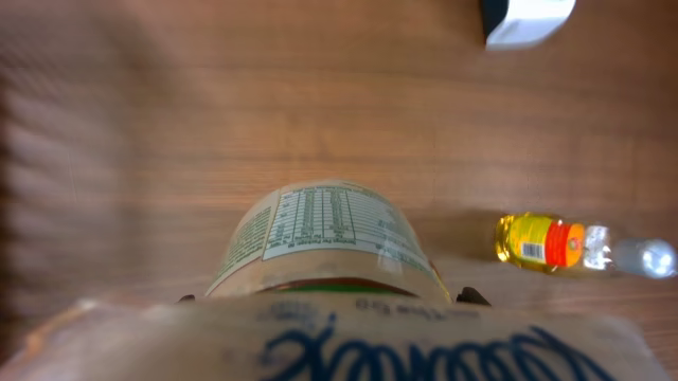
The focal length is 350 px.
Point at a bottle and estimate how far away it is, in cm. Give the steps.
Location: (549, 245)
Edges: (582, 275), (589, 224)
Apparent size = sqrt((589 - 582)^2 + (275 - 224)^2) = 51 px
True size: about 4.7 cm
Depth = focal length * true size / apparent size = 350 * 4.7 / 51 = 32.3 cm
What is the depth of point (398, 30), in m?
0.401
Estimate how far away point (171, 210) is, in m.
0.334
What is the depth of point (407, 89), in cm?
39.9
